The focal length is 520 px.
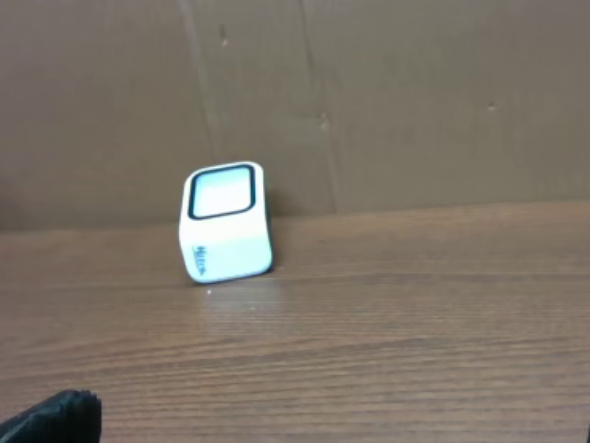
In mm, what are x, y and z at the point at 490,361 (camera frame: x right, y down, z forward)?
(143, 101, 359)

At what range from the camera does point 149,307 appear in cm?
52.8

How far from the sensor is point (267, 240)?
0.53m

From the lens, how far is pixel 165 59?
25.34 inches

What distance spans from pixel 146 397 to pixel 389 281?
232 millimetres

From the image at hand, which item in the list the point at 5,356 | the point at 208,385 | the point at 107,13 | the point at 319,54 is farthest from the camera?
the point at 107,13

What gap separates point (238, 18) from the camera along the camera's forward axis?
59.7 centimetres

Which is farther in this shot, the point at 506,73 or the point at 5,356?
the point at 506,73

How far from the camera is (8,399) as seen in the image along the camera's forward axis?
0.43 metres

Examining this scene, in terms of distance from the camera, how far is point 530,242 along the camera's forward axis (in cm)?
50.2

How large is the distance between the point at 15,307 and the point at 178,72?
1.064ft

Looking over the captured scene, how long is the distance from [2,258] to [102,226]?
131 millimetres

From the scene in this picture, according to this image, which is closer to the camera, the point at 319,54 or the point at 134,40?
the point at 319,54

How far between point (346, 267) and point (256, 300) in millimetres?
98

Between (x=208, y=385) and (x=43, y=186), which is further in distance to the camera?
(x=43, y=186)

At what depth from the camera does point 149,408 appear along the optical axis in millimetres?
389

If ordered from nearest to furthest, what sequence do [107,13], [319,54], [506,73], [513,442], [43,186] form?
1. [513,442]
2. [506,73]
3. [319,54]
4. [107,13]
5. [43,186]

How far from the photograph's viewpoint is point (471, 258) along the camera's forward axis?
49.5cm

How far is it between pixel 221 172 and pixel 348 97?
6.66 inches

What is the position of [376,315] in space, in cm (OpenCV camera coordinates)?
(7.2, 8.1, 43.9)

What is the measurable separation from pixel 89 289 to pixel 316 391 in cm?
33.2

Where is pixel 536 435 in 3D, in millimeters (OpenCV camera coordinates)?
(146, 129, 293)

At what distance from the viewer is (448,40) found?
541 mm
